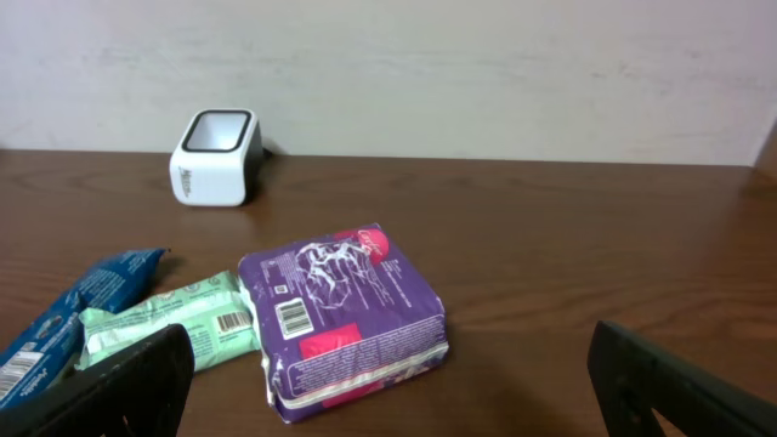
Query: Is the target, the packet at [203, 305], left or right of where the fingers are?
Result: Left.
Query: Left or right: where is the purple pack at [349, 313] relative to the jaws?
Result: Left.
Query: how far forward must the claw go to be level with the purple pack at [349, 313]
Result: 13.3 centimetres.
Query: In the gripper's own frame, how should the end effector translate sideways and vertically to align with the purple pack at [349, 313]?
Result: 2.4 centimetres left, 9.1 centimetres down.
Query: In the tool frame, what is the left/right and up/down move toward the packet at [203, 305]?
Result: 13.5 centimetres left, 10.9 centimetres down.
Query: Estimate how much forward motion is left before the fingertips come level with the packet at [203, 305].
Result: 16.4 centimetres.
